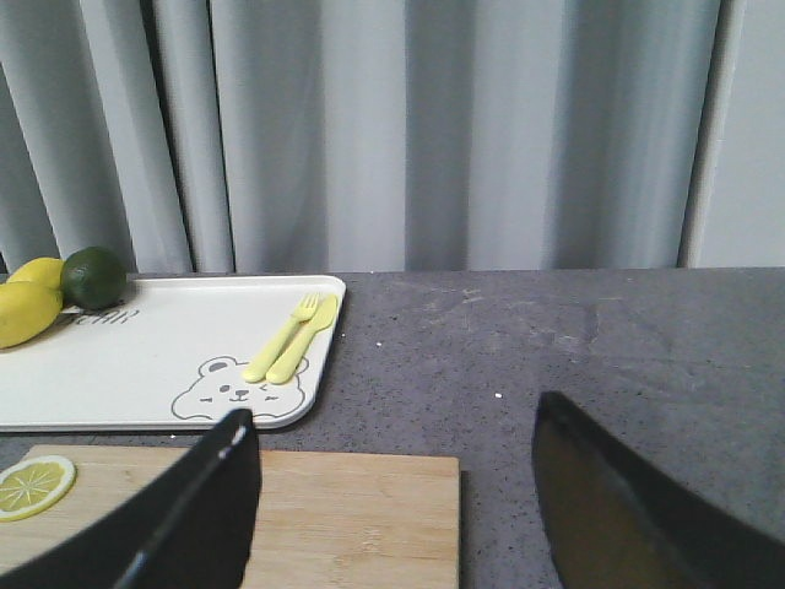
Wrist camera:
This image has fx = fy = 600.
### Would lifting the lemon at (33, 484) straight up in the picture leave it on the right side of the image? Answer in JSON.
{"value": "no"}

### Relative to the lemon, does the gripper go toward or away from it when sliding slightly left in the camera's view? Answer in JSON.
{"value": "toward"}

